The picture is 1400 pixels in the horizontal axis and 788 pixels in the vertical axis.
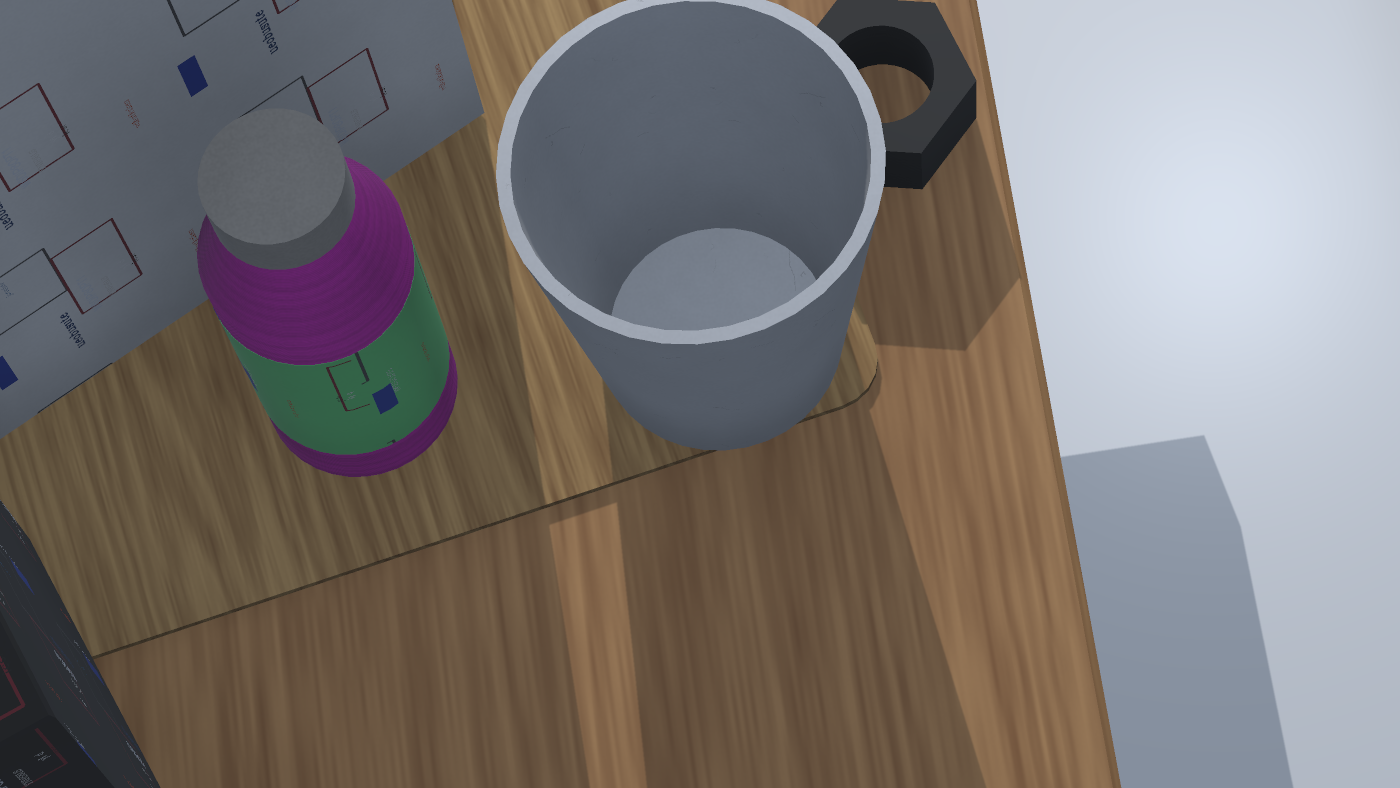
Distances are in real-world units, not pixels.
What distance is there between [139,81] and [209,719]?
15.2 cm

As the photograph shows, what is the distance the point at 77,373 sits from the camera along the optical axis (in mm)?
852

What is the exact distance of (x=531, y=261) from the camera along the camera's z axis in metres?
0.76

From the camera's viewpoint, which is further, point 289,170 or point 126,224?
point 126,224

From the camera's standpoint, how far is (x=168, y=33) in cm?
75.7

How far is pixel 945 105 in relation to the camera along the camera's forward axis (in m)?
0.85

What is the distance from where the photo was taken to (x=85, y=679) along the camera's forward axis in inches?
30.45

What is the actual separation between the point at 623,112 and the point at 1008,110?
0.83m

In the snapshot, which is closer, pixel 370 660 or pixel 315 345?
pixel 315 345

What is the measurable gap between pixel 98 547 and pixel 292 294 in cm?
11.5

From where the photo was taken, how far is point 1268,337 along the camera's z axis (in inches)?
62.08

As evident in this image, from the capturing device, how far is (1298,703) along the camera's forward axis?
151.8 cm

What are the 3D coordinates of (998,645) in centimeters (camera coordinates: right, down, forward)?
(6.6, 5.6, 82.2)

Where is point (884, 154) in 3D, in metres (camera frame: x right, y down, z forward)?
(0.038, -0.049, 0.760)

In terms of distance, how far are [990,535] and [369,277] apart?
0.522 feet

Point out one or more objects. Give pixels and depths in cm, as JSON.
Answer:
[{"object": "cup", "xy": [697, 208], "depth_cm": 84.8}]

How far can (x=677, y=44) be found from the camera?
0.79 meters

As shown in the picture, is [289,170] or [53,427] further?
[53,427]
